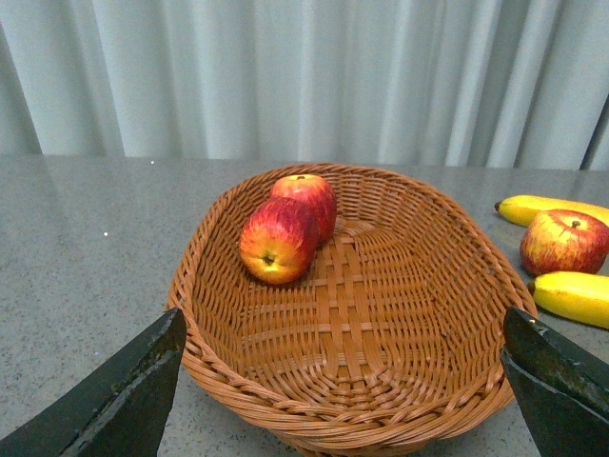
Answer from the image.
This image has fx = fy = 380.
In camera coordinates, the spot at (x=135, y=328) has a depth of 30.8 centimetres.
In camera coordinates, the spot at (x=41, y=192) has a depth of 53.3 centimetres.
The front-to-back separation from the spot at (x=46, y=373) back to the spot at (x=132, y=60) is 33.4 centimetres.
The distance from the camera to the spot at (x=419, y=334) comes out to 29.1 centimetres.
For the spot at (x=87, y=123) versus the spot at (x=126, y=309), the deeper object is the spot at (x=87, y=123).
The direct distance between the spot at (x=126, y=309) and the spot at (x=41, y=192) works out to 32.4 centimetres.
